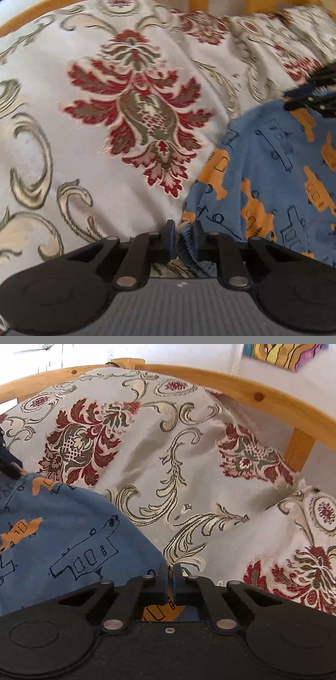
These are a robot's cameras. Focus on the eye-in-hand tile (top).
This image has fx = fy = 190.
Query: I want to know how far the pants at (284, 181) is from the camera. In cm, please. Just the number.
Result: 20.9
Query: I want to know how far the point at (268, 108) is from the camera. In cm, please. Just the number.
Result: 23.6
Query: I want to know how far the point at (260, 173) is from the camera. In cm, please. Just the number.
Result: 20.9
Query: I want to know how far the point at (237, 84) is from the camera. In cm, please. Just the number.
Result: 28.2
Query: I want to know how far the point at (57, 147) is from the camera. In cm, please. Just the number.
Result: 12.5
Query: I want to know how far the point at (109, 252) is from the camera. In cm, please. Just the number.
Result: 7.8
